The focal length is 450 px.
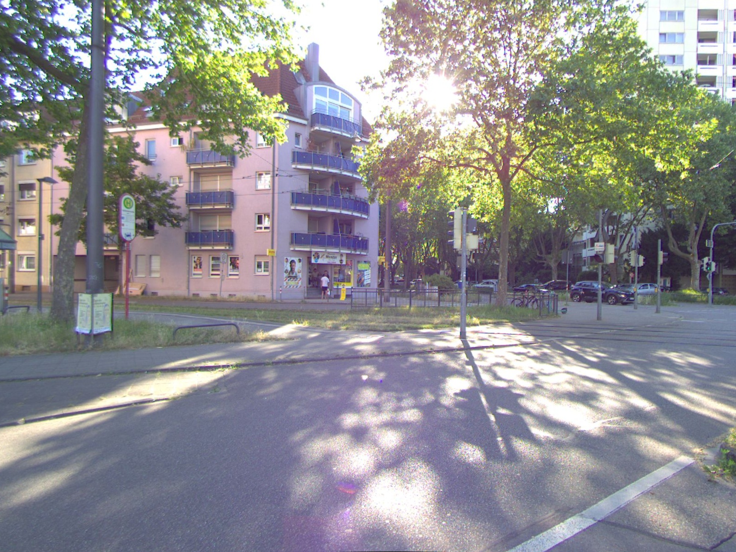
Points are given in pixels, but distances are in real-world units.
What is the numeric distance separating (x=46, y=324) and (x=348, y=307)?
474 inches

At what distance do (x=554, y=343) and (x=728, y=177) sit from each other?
41.3m

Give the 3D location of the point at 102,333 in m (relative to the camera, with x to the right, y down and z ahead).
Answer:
(-6.32, 1.31, 11.22)

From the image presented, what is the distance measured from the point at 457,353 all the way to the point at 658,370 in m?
3.72

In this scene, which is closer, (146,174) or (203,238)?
(146,174)

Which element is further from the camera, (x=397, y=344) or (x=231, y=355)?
(x=397, y=344)

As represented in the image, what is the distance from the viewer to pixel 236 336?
38.9 ft

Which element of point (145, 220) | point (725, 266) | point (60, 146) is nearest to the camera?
point (60, 146)

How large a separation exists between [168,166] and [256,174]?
7.17 m

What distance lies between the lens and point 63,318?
12578 mm

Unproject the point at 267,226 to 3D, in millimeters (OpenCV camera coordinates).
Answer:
(-6778, -3228, 31232)

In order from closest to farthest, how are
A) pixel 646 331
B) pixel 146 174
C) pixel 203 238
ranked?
pixel 646 331
pixel 146 174
pixel 203 238

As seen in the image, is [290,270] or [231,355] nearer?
[231,355]

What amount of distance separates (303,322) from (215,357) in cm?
619

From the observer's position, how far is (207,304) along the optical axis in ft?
77.9

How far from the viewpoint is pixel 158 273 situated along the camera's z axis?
34.1 meters

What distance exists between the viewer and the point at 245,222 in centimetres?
3174

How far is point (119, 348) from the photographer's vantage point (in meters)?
10.2

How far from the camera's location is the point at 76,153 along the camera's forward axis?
12.8 metres

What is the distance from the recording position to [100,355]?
30.1 ft

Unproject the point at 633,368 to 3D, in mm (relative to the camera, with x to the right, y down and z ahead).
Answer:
(4766, 1606, 7863)

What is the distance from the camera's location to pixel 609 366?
26.4 ft

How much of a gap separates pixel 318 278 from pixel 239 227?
6.70 meters
